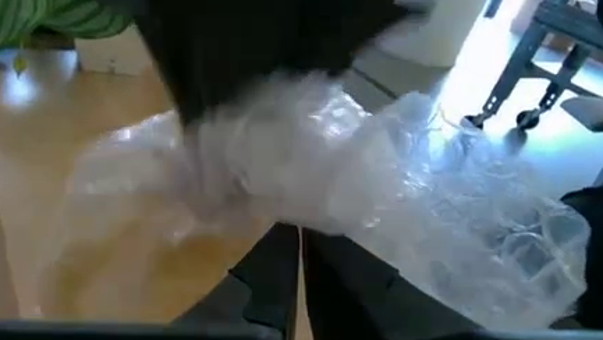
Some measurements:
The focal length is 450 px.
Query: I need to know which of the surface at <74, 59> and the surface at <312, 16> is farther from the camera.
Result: the surface at <74, 59>
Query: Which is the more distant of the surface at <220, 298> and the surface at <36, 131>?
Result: the surface at <36, 131>
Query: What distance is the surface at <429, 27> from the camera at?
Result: 300.4 cm
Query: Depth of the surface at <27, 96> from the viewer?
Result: 32.6 cm
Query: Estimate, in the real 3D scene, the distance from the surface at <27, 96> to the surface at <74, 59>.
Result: 8.3 cm
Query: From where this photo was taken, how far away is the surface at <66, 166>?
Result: 27.8 cm
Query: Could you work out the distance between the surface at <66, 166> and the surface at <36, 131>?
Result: 4.4 cm
